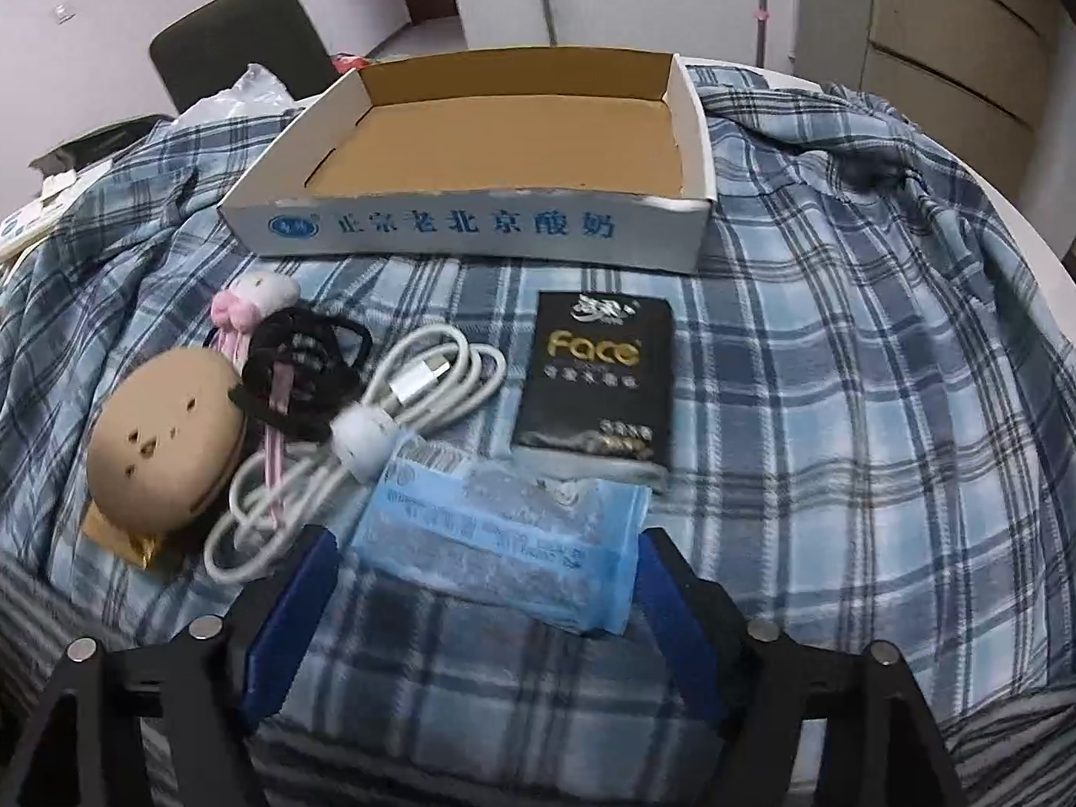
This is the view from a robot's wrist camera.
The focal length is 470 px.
For reaching the blue plaid cloth at (x=865, y=355), does the open cardboard tray at (x=473, y=224) go up or down in the picture? -> Down.
Is the black Face pack under 2.5 centimeters wide? Yes or no? -> No.
Picture-wise, does getting the open cardboard tray at (x=473, y=224) to the black Face pack require moving it down or up? -> Down.
Horizontally in the photo, is the path from the pink plush charm to the blue plaid cloth at (x=865, y=355) to the right or to the left? -> Right.
